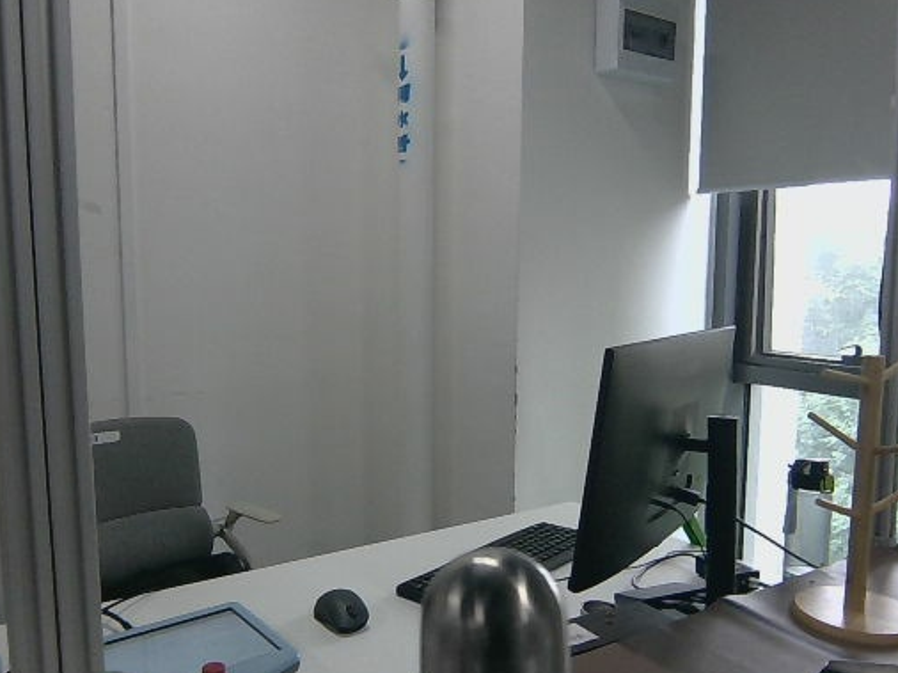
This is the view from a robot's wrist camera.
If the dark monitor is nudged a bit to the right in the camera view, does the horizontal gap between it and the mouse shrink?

no

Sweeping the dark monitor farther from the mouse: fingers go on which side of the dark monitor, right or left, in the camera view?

left

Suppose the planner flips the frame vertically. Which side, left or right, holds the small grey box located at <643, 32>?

right

